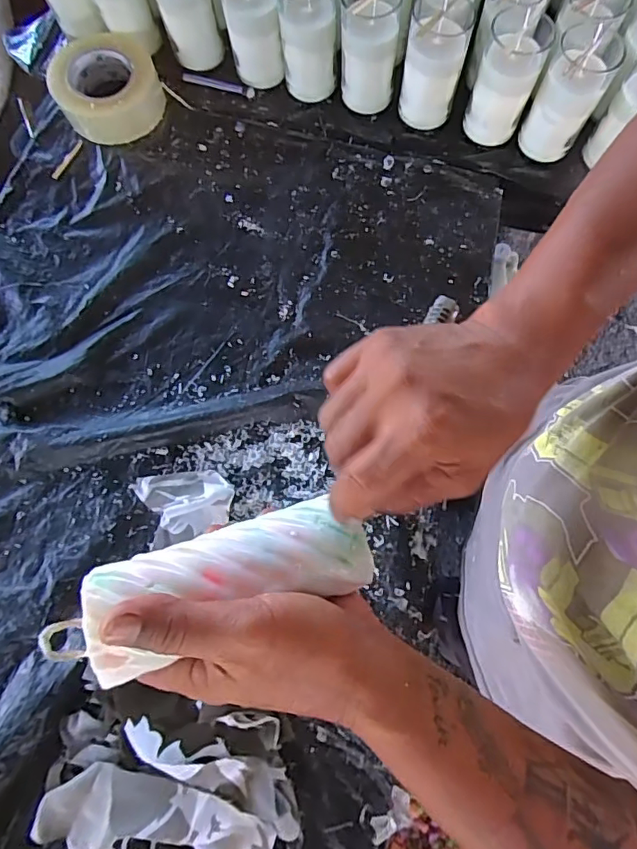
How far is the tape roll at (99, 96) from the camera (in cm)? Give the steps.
Edge pixels: (48, 89), (163, 89)
Actual size ~ 14.7 cm
Size in pixels = 163 - 48 = 115 px
Focal length ~ 510 px
Distance = focal length * actual size / size in pixels = 510 * 14.7 / 115 = 65.2 cm
